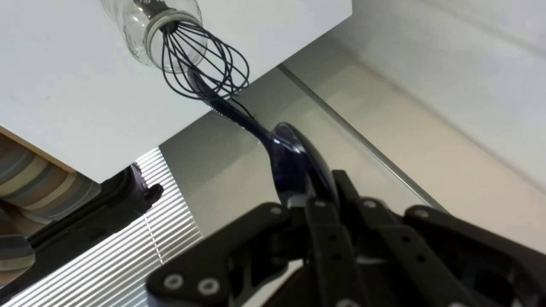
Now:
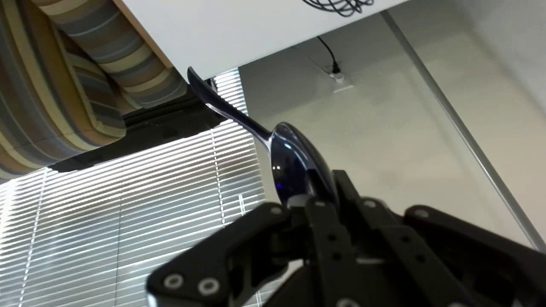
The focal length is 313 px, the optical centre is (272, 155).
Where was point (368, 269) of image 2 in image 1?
on the gripper
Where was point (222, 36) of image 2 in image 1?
[122, 127]
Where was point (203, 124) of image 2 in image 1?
[133, 211]
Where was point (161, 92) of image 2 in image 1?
[70, 199]
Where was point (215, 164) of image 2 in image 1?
[156, 252]
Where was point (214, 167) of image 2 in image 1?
[157, 255]
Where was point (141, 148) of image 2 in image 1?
[65, 261]
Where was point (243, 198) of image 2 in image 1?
hidden
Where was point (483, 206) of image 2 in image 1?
hidden
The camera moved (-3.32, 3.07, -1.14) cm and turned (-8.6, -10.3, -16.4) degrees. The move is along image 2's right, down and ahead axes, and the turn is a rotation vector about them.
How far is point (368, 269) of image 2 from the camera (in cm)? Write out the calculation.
Same point in image 1: it moves with the camera, so can't triangulate
Estimated depth ≈ 9.2 cm
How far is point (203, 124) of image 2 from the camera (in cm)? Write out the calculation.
Same point in image 1: (133, 211)
Lens distortion: small
With the camera's turn undone = (133, 211) rotated by (8.6, 10.3, 16.4) degrees = (193, 131)
Parallax in x = 193 - 203 = -10 px
Pixels from centre = 193 - 272 = -79 px
Depth = (focal length · move right - pixels from centre · move ahead) / parallax = (313 · (-3.32) - (-79) · (-1.14)) / (-10) = (-1039.16 - 90.06) / (-10) = -1129.22 / (-10) = 112.9 cm
